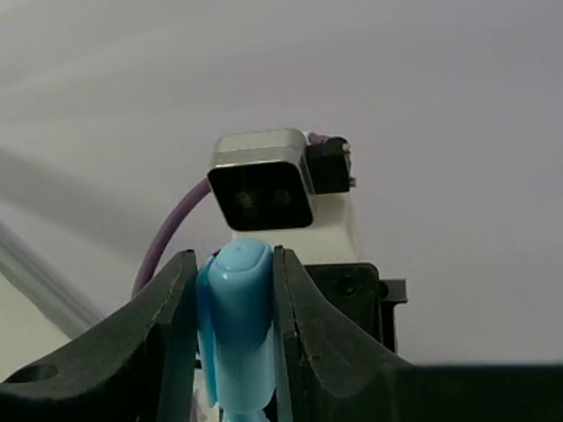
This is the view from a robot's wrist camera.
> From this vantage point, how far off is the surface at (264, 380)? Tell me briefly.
0.144m, roughly.
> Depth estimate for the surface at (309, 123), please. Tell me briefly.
It's about 0.627m away.
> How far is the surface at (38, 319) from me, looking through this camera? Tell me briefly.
It's roughly 0.782m from the lens.
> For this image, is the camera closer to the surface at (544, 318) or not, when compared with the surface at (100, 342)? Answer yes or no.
No.
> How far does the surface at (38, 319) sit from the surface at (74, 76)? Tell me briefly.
It comes to 0.342m.
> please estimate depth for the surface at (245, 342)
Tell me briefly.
About 0.133m from the camera.
